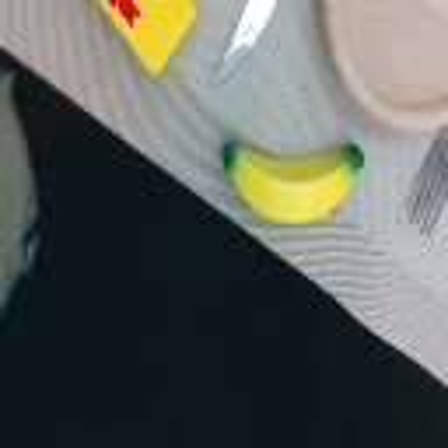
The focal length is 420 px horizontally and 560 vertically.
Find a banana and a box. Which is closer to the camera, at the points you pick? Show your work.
Banana: pixel (292, 180), depth ≈ 28.0 cm
Box: pixel (145, 26), depth ≈ 24.9 cm
Comparison: 24.9 < 28.0
Closer to the camera: box
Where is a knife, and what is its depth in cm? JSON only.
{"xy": [246, 43], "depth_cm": 26.1}
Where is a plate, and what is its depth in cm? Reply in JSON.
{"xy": [393, 61], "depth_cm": 26.3}
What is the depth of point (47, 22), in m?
0.255
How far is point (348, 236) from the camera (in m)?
0.302
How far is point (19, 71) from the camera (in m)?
0.263
